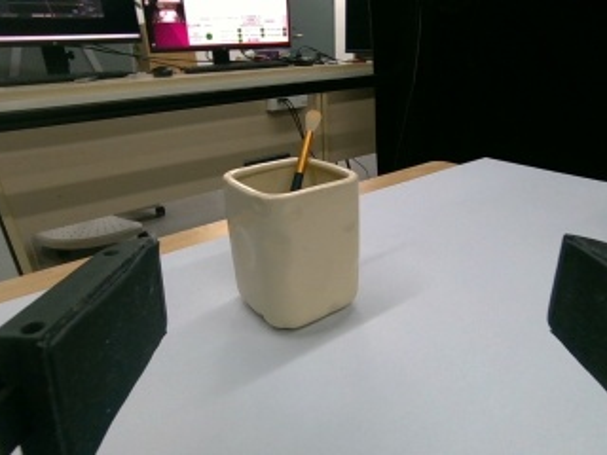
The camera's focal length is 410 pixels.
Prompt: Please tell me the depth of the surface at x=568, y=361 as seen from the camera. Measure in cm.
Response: 26.1 cm

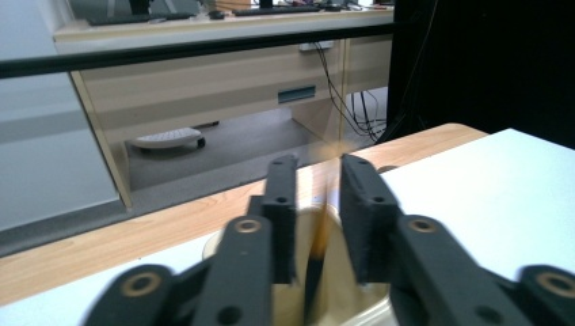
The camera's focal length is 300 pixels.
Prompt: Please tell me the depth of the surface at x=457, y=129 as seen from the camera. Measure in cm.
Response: 55.7 cm

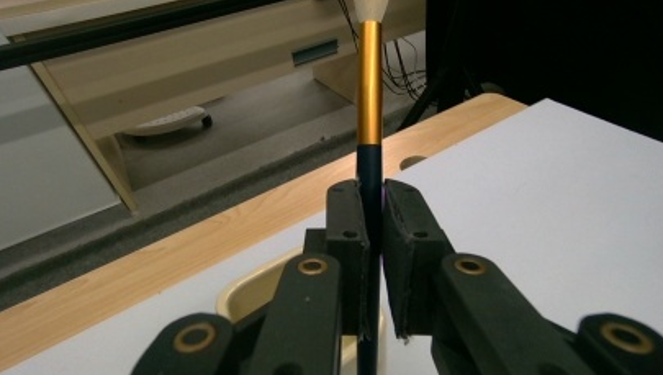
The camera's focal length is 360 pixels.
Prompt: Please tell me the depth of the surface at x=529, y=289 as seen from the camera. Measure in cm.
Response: 31.1 cm

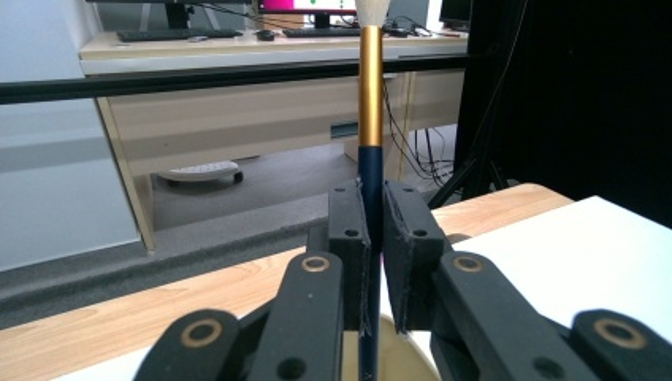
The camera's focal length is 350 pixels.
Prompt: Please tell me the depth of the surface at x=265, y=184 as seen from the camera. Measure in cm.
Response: 180.1 cm

